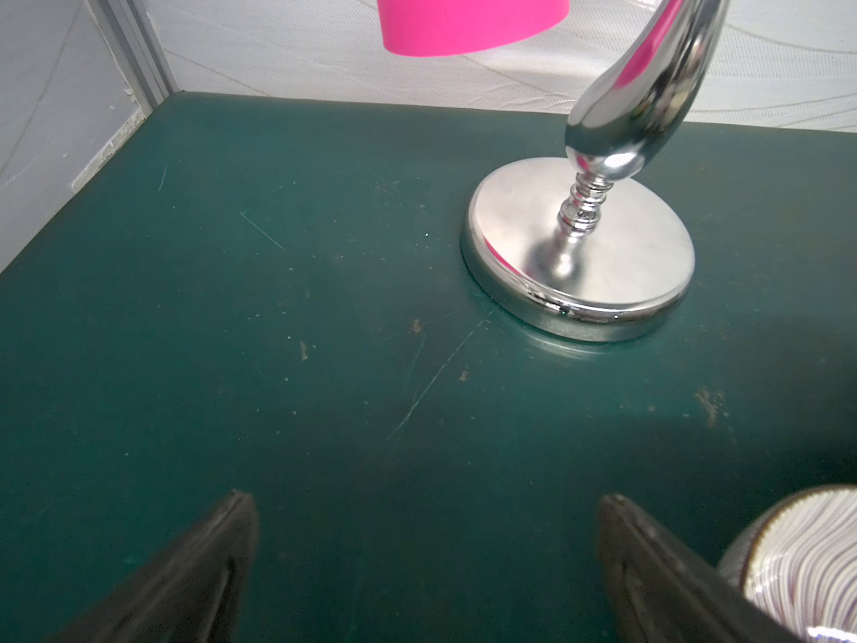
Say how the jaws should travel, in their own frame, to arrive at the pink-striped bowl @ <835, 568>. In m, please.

Move the gripper 0.13 metres right, 0.03 metres down and 0.01 metres forward.

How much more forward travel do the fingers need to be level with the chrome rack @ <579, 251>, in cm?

Roughly 14 centimetres ahead of the tips.

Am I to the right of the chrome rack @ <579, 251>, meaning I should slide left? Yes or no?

No

